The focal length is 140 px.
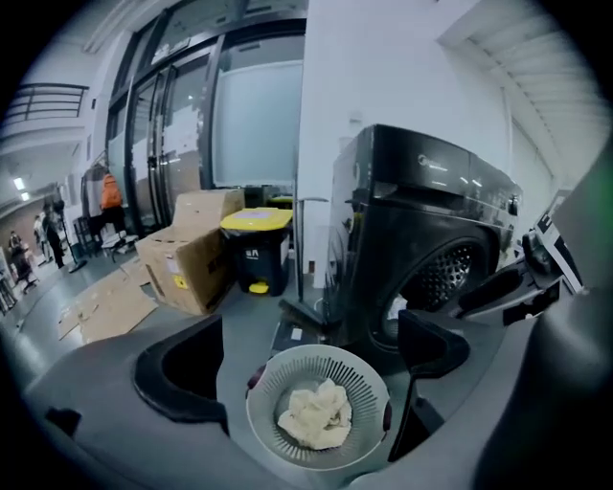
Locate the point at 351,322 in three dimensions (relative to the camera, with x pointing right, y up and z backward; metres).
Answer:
(0.106, -0.197, -0.329)

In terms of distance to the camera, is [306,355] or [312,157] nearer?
[306,355]

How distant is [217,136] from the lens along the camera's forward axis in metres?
1.086

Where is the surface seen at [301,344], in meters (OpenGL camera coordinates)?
(-0.043, -0.511, -0.649)

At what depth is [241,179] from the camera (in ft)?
4.163

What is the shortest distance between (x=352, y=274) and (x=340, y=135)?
3.172 feet

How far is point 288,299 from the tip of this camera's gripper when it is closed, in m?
0.639

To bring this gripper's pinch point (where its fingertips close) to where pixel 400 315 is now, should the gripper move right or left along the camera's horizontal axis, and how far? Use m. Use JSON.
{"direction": "right", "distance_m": 0.065}

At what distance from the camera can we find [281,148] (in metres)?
1.144

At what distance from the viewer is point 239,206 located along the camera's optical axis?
3.494ft

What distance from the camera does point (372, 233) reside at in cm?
23.7

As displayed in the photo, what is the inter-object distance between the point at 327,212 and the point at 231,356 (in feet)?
3.383

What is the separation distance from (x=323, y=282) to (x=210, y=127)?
1.759 metres

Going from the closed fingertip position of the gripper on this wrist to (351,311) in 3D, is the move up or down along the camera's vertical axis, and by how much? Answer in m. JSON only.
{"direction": "down", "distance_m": 0.106}

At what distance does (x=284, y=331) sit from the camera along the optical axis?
0.697 metres

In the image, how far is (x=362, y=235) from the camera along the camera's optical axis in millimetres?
242

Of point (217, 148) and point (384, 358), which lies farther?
point (217, 148)

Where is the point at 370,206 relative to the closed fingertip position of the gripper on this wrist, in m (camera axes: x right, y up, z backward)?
(0.090, 0.114, -0.111)

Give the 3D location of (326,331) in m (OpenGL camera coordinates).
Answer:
(0.074, -0.400, -0.596)

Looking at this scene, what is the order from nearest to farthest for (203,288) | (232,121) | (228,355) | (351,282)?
(351,282) < (228,355) < (203,288) < (232,121)

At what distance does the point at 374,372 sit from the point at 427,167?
497mm

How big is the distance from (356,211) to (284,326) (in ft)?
2.349

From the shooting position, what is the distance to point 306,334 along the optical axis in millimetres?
697

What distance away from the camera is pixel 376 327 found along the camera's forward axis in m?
0.352

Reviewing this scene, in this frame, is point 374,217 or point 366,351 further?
point 366,351

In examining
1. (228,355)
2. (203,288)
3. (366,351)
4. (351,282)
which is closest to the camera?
(351,282)

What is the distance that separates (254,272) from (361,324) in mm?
759
